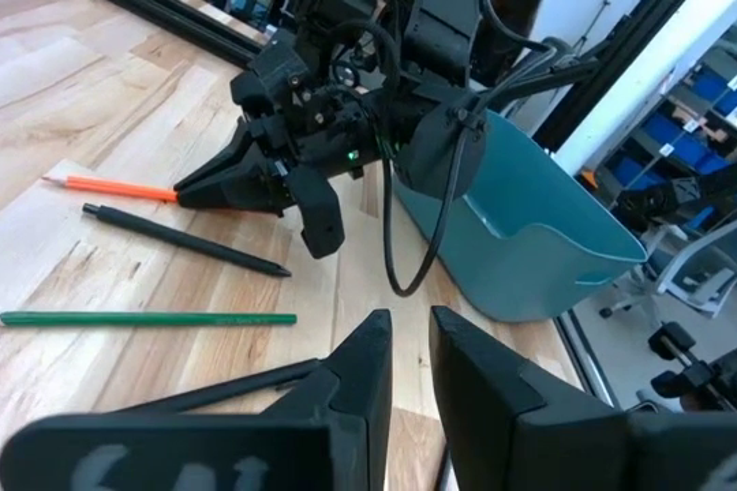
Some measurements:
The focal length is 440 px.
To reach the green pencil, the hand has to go left.
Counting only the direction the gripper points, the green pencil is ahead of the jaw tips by 9.6 cm.
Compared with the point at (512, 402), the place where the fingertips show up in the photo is higher.
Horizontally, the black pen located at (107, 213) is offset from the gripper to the left.
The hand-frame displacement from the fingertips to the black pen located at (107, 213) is 18.5 cm to the left, 2.2 cm down and 18.6 cm forward.
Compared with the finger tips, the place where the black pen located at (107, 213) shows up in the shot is higher.
